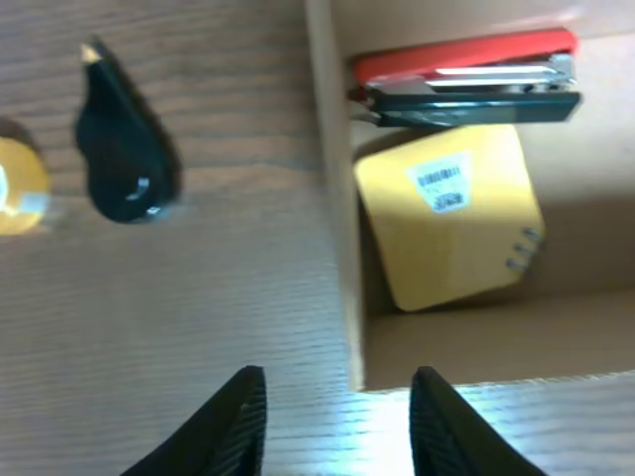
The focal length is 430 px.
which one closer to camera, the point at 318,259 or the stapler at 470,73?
Going with the stapler at 470,73.
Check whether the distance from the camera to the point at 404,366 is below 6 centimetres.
No.
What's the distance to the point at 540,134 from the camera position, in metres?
Somewhere near 0.213 metres.
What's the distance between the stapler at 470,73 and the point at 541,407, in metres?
roughly 0.178 metres
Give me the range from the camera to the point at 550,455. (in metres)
I'd say 0.226 metres.
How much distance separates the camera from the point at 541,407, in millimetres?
I'd estimate 225 millimetres.
